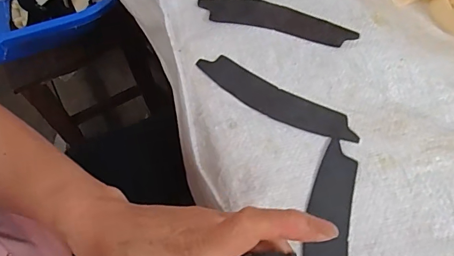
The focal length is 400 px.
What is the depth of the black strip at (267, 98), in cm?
37.2
